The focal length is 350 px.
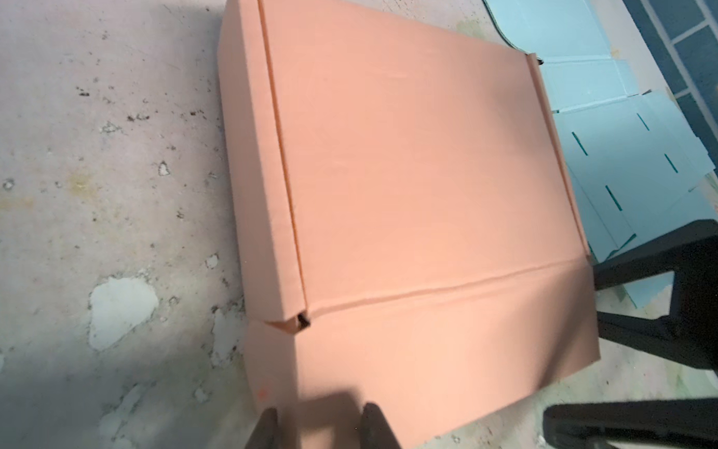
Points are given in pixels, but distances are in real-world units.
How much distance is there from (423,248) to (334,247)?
1.33 inches

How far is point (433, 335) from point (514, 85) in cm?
12.4

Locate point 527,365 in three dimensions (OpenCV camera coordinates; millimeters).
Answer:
(60, 47, 135)

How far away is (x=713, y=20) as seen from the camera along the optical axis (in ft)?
1.64

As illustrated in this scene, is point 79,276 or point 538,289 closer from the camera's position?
point 79,276

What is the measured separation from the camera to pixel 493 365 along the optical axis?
0.12 metres

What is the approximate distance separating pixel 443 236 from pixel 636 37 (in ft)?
1.75

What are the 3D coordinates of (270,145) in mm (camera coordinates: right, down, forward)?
(-26, -21, 97)

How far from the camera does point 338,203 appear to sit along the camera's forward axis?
0.10 metres

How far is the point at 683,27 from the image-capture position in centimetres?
52.0

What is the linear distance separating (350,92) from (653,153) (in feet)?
1.25

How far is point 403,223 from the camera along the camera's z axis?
0.379 ft

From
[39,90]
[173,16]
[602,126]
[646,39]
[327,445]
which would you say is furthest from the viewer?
[646,39]

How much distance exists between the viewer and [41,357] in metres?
0.09

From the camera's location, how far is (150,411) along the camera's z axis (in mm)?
100

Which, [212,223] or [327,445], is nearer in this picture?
[327,445]

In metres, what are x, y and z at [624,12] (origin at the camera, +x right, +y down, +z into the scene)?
(0.338, -0.256, 0.492)

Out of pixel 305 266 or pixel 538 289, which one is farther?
pixel 538 289

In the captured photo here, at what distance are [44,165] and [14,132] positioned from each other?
13 mm

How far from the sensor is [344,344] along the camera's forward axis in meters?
0.09

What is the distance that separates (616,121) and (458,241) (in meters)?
0.32

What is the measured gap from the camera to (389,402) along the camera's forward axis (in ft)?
0.31

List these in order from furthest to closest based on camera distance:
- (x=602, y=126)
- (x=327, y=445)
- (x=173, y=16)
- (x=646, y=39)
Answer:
1. (x=646, y=39)
2. (x=602, y=126)
3. (x=173, y=16)
4. (x=327, y=445)
